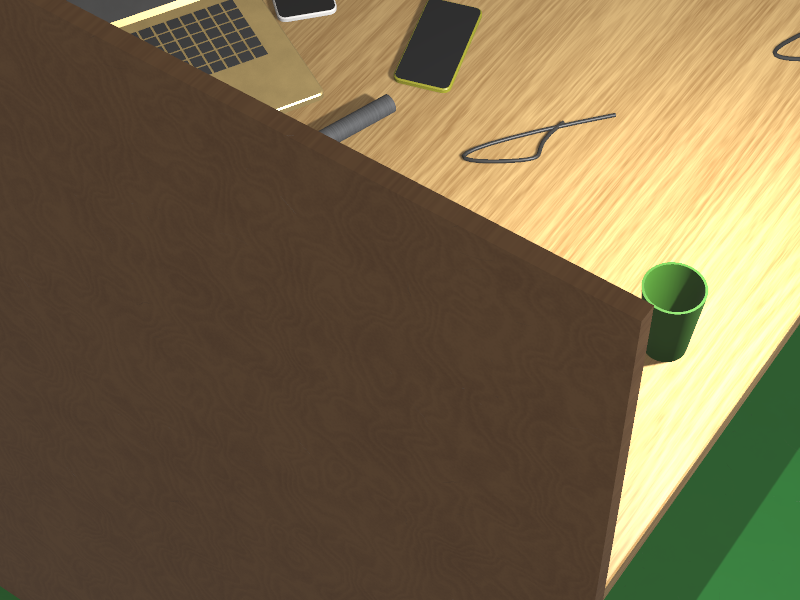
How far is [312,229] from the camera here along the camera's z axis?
1.737m

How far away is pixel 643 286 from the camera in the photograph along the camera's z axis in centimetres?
206.7

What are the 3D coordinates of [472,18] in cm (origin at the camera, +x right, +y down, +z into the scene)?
(9.3, -36.0, 245.5)

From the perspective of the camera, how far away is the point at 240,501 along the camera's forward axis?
88.01 inches

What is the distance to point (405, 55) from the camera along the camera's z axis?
2413 mm

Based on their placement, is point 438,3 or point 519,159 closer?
point 519,159

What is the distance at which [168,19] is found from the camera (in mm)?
2447

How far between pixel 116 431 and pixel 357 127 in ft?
1.536

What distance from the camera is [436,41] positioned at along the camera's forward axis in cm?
242.9

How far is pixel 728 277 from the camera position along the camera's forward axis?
220.4 centimetres

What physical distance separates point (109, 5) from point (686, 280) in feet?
2.726

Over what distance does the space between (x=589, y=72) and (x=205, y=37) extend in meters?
0.486

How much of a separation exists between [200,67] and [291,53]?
115mm

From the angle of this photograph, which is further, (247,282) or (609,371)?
(247,282)

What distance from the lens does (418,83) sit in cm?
238.4

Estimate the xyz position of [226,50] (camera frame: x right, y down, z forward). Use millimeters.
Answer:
(-218, -313, 2411)
